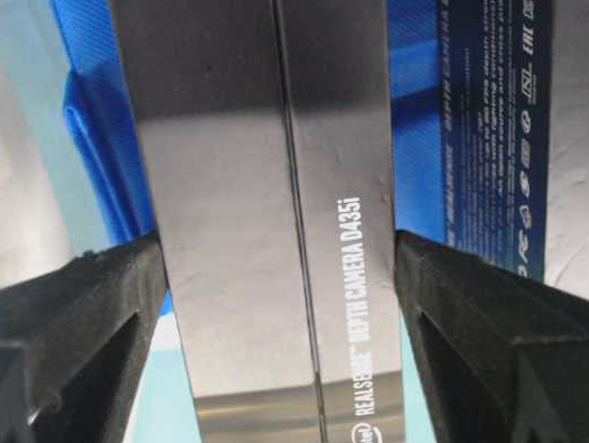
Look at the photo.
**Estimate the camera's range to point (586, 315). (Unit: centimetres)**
About 10.3 cm.

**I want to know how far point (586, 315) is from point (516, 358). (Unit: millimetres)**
Looks like 15 mm.

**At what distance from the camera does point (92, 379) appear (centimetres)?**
Roughly 13.1 cm from the viewpoint.

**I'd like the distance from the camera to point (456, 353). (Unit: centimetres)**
Point (456, 353) sits about 13.9 cm away.

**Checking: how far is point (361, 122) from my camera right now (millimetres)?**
139 mm or so.

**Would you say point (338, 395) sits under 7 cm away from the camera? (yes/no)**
no

